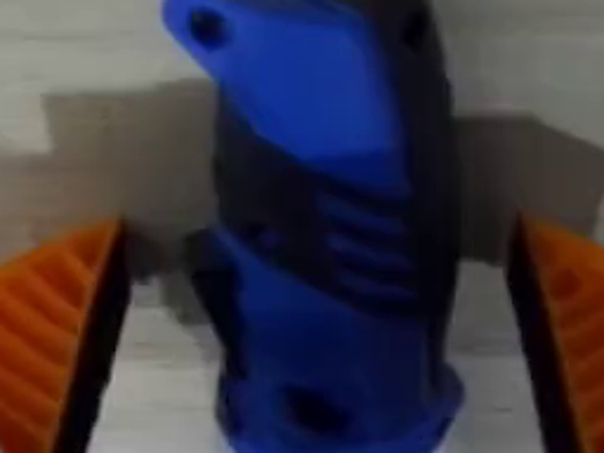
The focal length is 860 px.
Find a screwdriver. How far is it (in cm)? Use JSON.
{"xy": [322, 244], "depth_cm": 15.6}
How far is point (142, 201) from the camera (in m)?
0.195
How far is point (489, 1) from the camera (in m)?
0.169
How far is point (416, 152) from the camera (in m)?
0.151
